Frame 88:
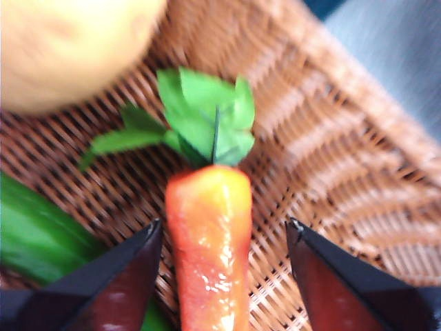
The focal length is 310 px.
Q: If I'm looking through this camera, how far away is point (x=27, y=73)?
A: Somewhere near 12.1 centimetres.
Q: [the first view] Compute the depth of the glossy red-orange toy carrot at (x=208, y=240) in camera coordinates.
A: It's 12.6 centimetres away.
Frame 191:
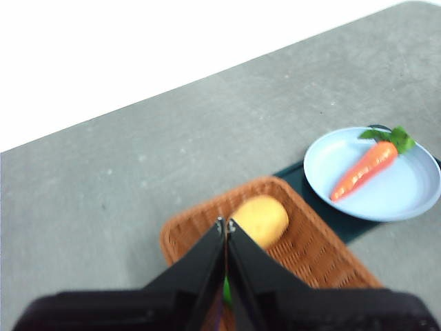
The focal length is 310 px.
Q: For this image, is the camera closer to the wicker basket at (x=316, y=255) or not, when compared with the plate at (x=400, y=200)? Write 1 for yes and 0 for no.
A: 1
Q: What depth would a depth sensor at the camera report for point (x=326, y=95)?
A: Around 69.7 centimetres.
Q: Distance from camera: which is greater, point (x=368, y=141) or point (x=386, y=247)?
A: The farther one is point (x=368, y=141).
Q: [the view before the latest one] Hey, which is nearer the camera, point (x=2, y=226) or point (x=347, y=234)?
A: Looks like point (x=2, y=226).
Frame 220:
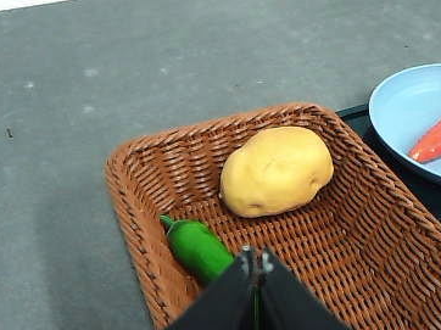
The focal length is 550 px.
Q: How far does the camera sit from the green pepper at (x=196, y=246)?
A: Maybe 38.1 centimetres.
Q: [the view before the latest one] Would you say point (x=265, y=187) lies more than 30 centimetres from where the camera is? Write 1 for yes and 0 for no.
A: 1
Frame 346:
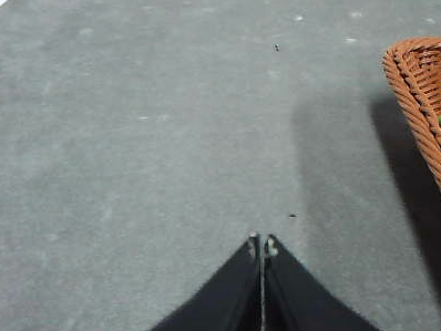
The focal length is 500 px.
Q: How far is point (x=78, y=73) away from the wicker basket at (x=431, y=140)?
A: Approximately 34.6 centimetres.
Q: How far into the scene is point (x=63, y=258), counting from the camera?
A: I'd estimate 29.7 centimetres.
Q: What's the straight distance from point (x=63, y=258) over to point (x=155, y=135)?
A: Approximately 12.7 centimetres.
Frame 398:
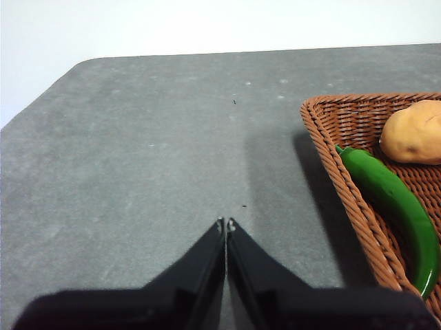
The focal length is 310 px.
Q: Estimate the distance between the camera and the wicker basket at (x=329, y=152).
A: Estimated at 26.7 centimetres.
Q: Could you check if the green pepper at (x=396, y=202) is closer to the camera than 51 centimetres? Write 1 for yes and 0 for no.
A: 1
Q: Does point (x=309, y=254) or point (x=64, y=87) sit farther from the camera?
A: Point (x=64, y=87).
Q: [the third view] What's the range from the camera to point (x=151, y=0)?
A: Approximately 77.3 centimetres.
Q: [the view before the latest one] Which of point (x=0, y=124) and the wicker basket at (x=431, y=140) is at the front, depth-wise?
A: The wicker basket at (x=431, y=140) is closer to the camera.
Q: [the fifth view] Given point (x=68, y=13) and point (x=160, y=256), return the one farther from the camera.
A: Point (x=68, y=13) is further.
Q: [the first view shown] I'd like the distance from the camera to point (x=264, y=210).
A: It's about 17.0 centimetres away.
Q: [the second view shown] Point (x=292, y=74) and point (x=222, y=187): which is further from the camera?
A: point (x=292, y=74)
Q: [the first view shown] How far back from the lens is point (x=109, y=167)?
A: 16.6 centimetres.
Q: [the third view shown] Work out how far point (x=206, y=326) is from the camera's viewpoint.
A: 9.3 centimetres from the camera.
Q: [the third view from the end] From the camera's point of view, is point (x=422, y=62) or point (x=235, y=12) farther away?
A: My answer is point (x=235, y=12).
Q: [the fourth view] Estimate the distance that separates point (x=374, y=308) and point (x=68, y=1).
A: Straight line: 56.6 centimetres.
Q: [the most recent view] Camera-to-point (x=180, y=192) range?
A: Depth: 32.8 centimetres.
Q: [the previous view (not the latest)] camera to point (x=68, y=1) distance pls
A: Around 65.8 centimetres.
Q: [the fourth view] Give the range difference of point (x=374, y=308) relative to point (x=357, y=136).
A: I'd say -11.9 centimetres.
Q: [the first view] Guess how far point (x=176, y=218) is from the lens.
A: Close to 13.0 centimetres.
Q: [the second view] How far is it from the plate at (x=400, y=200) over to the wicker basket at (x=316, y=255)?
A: About 17.6 centimetres.
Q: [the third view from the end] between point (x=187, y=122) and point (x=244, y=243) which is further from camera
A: Probably point (x=187, y=122).
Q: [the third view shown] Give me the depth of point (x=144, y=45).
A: Roughly 67.8 centimetres from the viewpoint.
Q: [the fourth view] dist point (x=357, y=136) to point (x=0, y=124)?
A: About 28.2 centimetres, straight-line.
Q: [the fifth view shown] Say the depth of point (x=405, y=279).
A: Somewhere near 17.4 centimetres.
